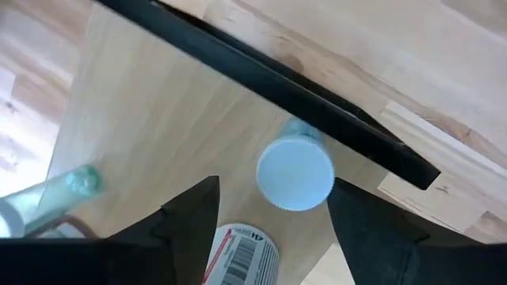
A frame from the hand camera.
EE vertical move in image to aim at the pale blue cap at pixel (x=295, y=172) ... up
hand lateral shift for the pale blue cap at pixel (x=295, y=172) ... right: 0.3 cm
